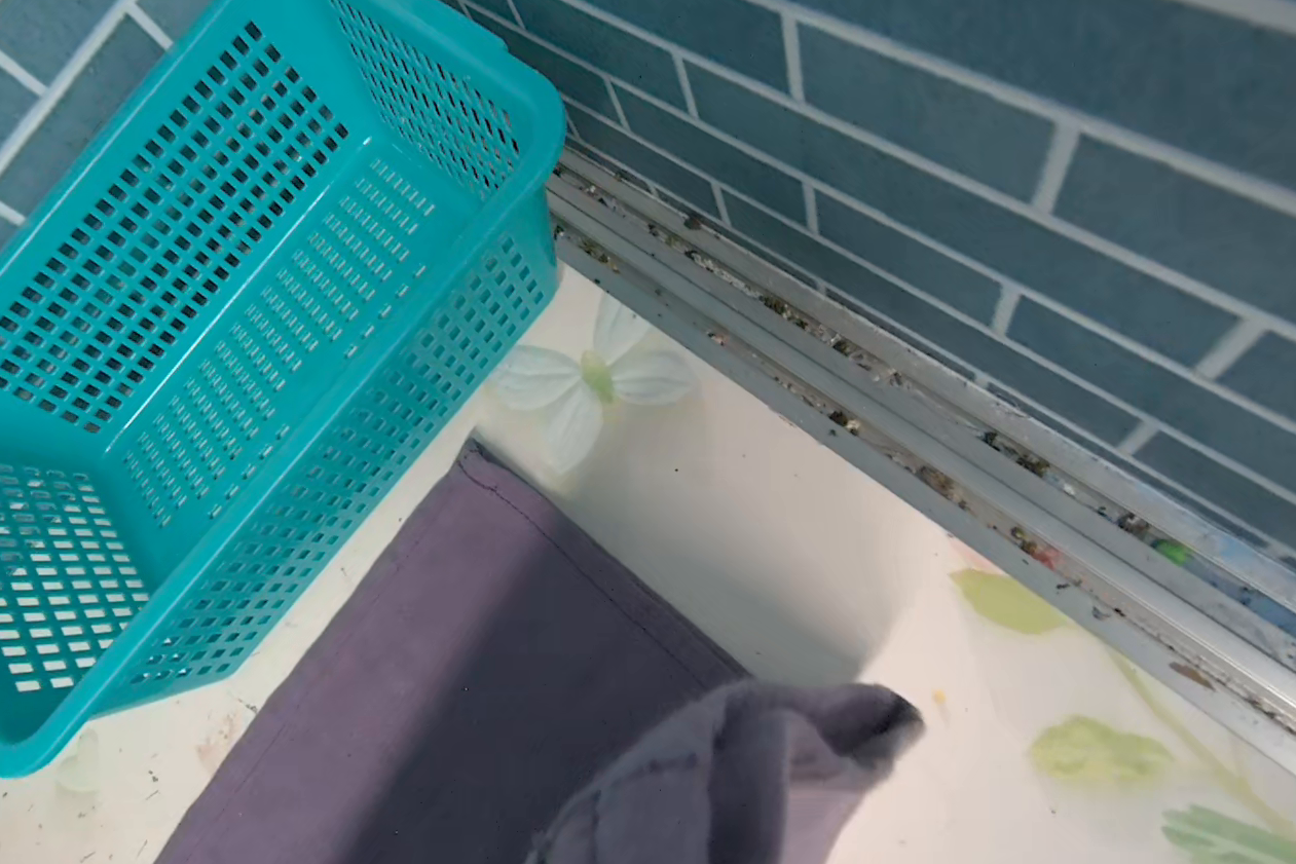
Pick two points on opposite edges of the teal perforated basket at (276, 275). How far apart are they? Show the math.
Real span ≈ 25.1 cm
Edge pixels: (26, 220), (368, 510)
Span in the image = √((368 - 26)² + (510 - 220)²) = 448 px
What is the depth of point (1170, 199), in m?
0.183
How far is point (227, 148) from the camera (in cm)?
42.0
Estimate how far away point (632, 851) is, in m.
0.088
